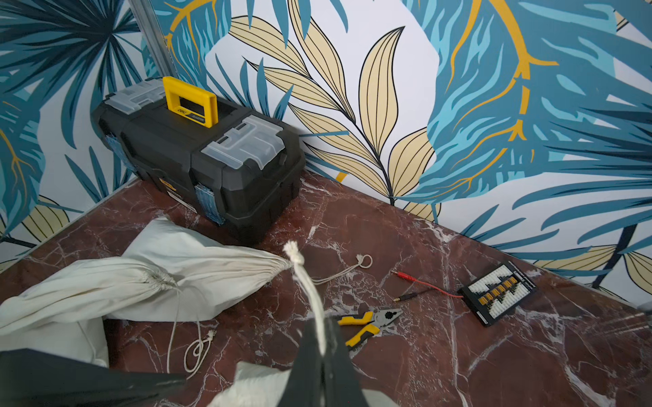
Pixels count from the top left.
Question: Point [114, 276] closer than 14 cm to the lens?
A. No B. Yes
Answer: A

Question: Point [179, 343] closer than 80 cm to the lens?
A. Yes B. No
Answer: A

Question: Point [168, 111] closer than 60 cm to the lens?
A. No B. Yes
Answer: B

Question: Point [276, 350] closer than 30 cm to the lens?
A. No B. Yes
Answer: A

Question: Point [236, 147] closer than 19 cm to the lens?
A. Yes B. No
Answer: B

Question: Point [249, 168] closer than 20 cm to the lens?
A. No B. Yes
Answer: A

